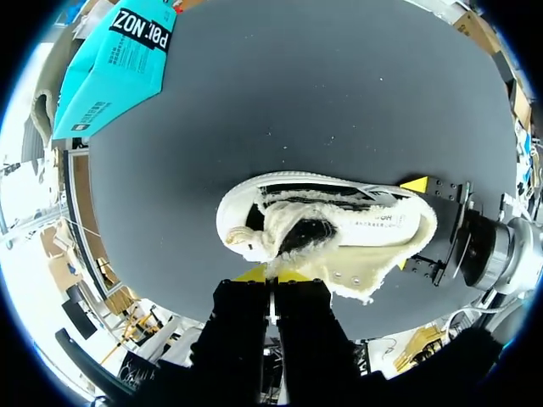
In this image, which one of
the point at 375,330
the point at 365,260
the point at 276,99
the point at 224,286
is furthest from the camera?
the point at 375,330

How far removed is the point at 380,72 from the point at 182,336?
229.1 cm

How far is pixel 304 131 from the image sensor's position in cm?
19.7

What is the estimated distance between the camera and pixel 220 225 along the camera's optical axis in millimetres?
198

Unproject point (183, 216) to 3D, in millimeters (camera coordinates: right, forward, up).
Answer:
(-140, 255, -28)

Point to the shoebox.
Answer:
[120,59]

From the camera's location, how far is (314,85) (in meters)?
0.181

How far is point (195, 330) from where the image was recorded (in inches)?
56.73

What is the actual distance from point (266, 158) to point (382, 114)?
156mm

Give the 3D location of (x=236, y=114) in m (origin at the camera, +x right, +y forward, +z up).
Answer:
(-0.047, 0.207, 0.108)

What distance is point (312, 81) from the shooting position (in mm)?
181

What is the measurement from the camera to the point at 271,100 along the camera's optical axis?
0.195 m

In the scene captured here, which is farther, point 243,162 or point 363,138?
point 243,162

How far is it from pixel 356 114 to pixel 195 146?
21.5cm

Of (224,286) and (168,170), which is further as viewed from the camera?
(168,170)

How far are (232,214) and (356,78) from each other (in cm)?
22.4

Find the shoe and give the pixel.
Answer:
[339,224]

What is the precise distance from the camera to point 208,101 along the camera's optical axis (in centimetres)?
21.0

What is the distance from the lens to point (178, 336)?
1.335 metres
